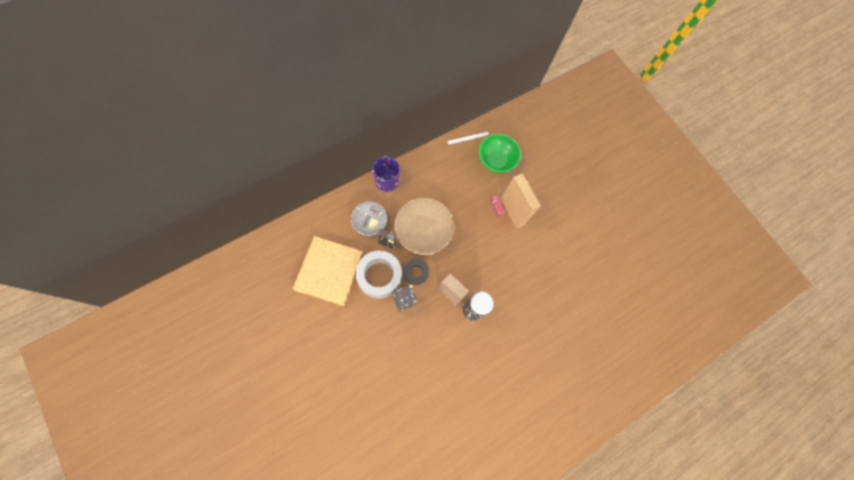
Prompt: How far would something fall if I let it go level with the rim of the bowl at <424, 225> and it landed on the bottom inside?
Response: roughly 4.6 cm

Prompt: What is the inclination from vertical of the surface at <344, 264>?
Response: roughly 90°

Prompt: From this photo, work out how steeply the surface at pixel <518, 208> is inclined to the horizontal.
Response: roughly 90°

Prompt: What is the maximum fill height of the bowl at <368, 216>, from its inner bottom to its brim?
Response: roughly 2.5 cm

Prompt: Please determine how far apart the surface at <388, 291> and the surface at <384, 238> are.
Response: roughly 13.4 cm

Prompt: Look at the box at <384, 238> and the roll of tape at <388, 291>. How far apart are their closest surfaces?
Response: roughly 2.6 cm

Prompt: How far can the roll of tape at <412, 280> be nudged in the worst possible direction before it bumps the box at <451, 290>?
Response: roughly 3.9 cm

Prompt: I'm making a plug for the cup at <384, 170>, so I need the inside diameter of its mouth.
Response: roughly 6.8 cm

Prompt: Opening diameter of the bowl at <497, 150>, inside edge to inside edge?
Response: roughly 11.2 cm

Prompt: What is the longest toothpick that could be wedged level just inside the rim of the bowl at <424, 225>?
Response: roughly 15.3 cm

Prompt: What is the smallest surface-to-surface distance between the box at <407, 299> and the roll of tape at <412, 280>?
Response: roughly 2.1 cm

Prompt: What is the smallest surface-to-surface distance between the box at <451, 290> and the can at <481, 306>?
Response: roughly 1.3 cm

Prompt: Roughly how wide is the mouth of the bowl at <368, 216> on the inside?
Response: roughly 9.1 cm

